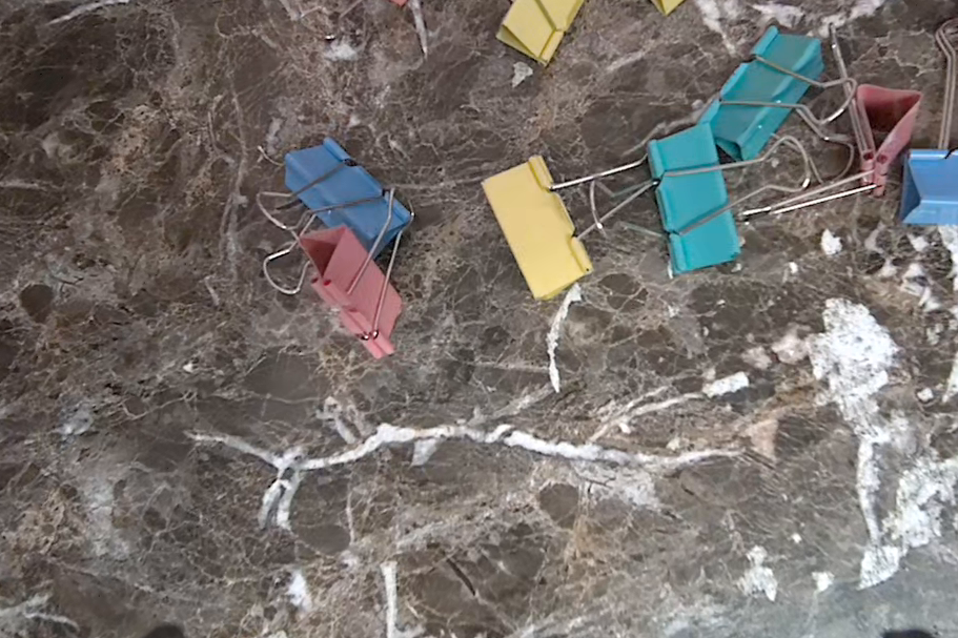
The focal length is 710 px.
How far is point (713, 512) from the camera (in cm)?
27.9
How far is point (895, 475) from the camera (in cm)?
27.3
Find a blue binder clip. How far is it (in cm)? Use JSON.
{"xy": [331, 185], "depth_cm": 29.4}
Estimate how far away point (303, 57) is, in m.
0.322
